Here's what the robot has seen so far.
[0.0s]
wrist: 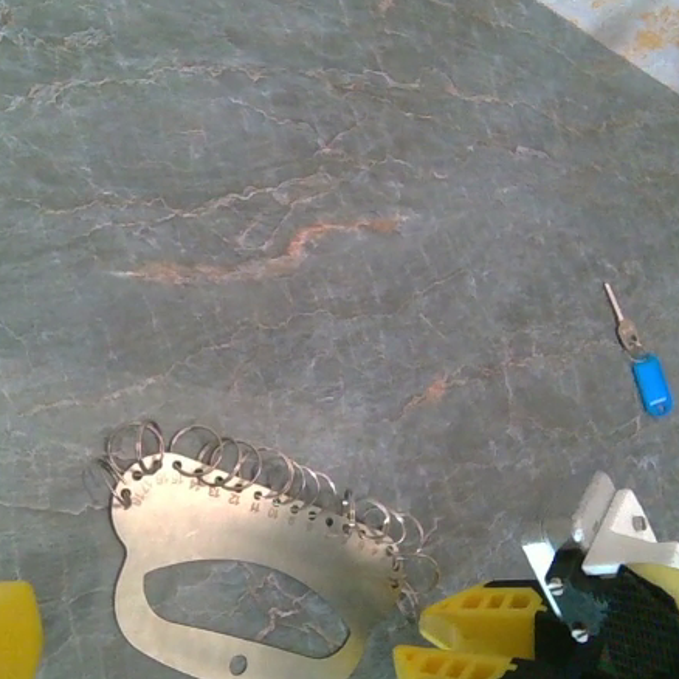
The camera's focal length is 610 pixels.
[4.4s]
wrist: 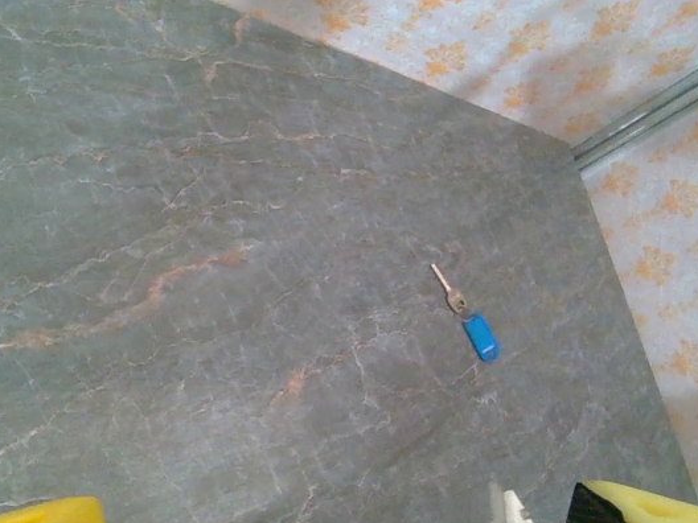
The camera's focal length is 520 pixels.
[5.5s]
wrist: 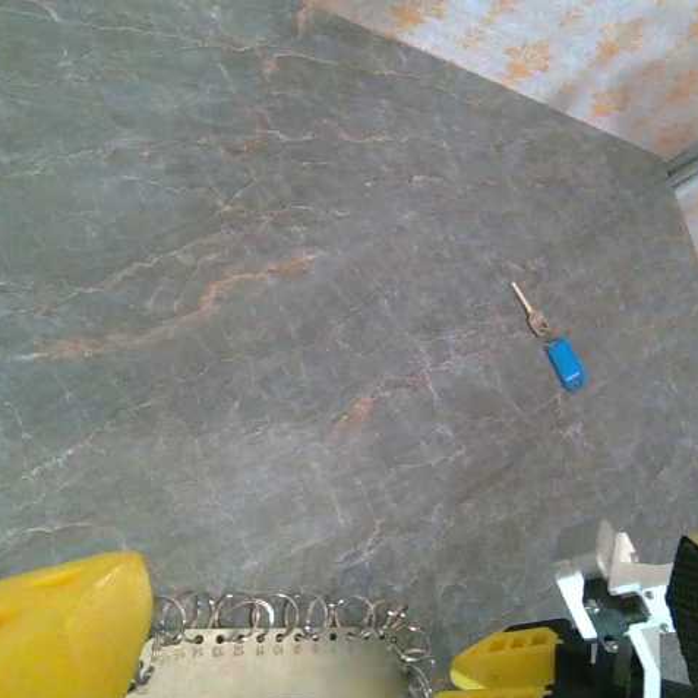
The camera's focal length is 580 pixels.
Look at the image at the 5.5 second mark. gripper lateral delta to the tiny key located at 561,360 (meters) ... 0.129 to the right
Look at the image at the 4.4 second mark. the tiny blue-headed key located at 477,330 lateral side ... right
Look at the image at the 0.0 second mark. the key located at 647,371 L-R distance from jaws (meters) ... 0.242 to the right
